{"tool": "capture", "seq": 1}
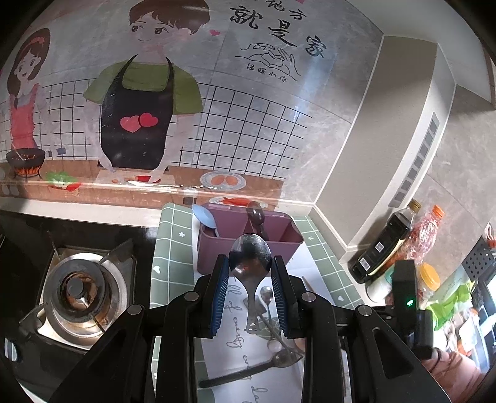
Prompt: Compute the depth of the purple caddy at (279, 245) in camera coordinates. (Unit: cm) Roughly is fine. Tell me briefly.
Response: Depth: 33 centimeters.

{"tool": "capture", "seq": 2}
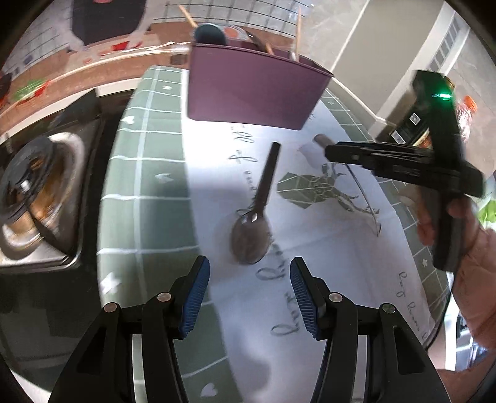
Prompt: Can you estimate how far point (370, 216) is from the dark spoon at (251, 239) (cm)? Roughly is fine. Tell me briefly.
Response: It comes to 18 centimeters.

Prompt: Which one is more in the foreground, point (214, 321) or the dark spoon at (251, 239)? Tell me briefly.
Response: Point (214, 321) is nearer.

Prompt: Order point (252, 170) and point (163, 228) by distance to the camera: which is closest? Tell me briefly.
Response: Point (163, 228) is closest.

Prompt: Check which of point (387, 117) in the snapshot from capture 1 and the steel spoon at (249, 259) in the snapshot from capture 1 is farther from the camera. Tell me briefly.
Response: Point (387, 117) in the snapshot from capture 1 is farther.

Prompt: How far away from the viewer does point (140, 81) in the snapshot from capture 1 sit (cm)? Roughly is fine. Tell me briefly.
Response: Point (140, 81) in the snapshot from capture 1 sits about 27 centimeters away.

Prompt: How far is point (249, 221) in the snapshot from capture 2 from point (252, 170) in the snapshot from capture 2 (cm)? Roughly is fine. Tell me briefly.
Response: They're about 6 centimeters apart.

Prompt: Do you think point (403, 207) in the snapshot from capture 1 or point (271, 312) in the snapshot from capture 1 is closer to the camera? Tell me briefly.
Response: I'd say point (271, 312) in the snapshot from capture 1.

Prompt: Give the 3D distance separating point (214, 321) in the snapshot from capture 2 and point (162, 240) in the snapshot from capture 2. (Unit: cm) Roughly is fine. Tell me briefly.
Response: Roughly 7 centimeters.

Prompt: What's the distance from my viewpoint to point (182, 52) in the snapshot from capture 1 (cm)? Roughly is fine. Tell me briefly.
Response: Approximately 26 centimeters.

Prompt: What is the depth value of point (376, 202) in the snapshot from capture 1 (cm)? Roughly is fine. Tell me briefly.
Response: 39 centimeters, roughly.

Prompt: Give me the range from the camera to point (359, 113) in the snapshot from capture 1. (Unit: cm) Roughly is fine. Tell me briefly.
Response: I'd say 43 centimeters.

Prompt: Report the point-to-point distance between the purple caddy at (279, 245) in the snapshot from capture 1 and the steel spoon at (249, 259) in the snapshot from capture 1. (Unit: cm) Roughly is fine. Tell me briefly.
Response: Straight line: 22 centimeters.

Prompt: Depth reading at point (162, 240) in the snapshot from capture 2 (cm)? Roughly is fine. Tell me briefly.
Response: It's about 14 centimeters away.

